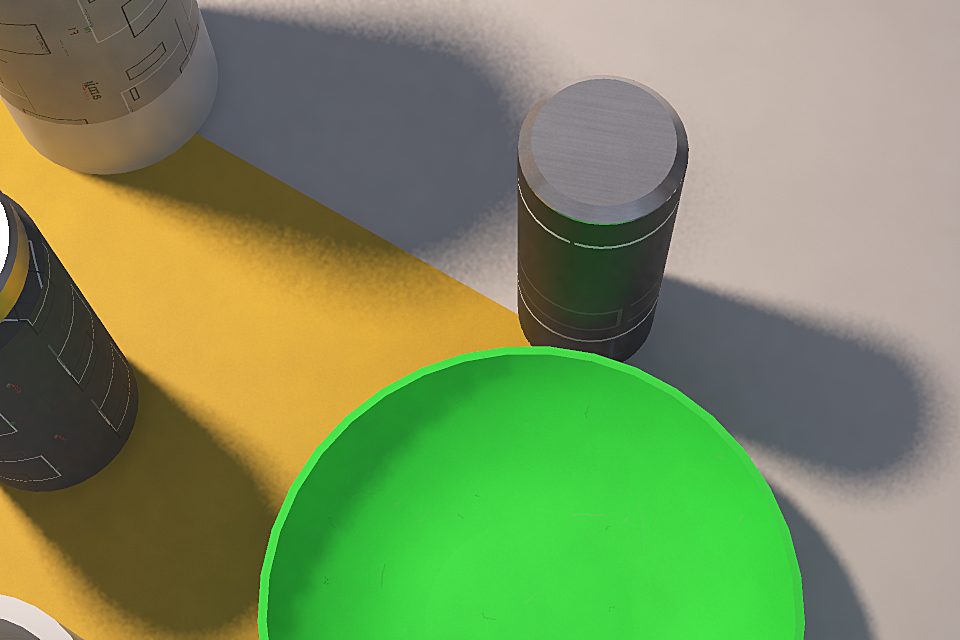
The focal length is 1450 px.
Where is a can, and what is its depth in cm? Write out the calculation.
Location: (596, 213)
Opposite edges: (518, 201), (673, 228)
Size in pixels = sqrt((673 - 518)^2 + (228 - 201)^2) = 157 px
Physical size ≈ 5.1 cm
Depth = focal length * physical size / size in pixels = 1450 * 5.1 / 157 = 47.1 cm
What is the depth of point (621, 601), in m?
0.521
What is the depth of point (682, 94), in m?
0.610
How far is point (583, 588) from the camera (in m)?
0.523
